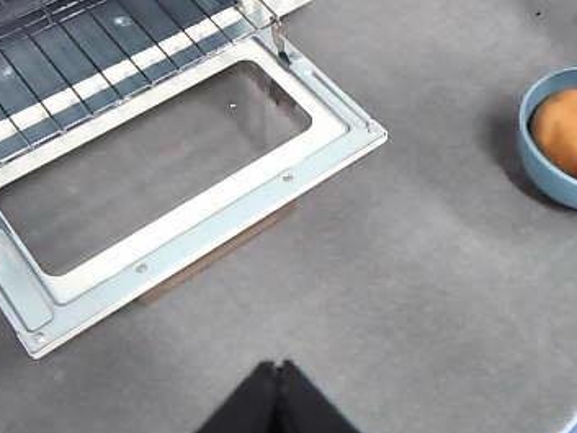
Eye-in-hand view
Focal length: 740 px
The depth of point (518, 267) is 54.7 centimeters.
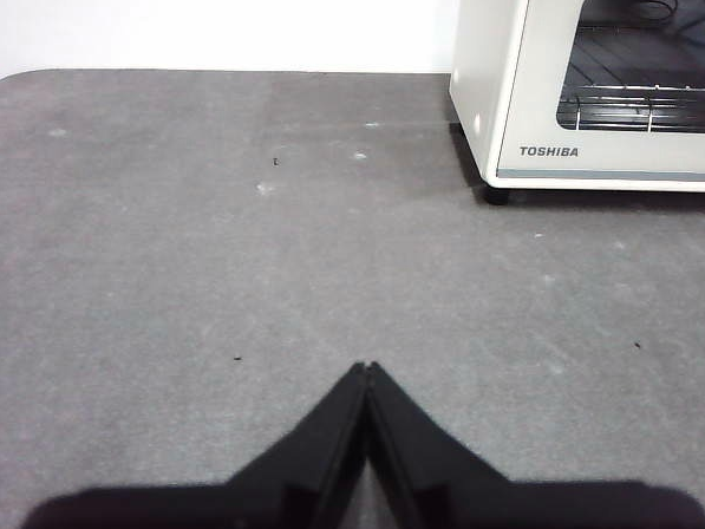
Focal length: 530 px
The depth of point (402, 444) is 8.9 centimeters.
